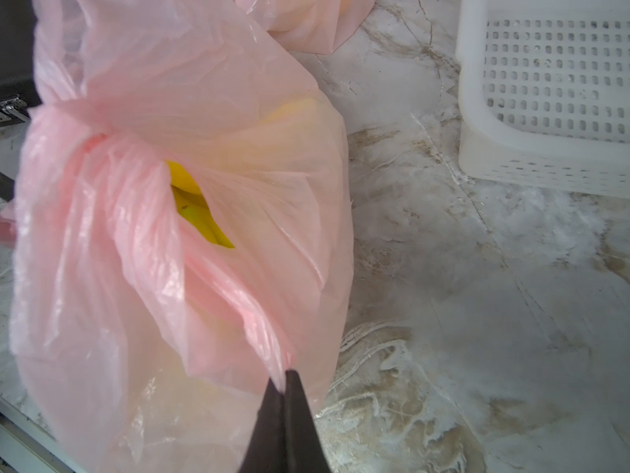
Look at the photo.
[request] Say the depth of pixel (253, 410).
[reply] 12.4 cm, roughly.
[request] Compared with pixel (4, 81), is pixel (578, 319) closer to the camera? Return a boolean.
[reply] true
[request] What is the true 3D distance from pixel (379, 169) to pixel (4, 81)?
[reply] 47.0 cm or so.
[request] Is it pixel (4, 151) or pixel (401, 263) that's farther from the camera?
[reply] That would be pixel (4, 151).
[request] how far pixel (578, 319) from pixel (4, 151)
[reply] The distance is about 69.4 cm.
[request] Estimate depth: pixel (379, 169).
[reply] Estimated at 28.4 cm.
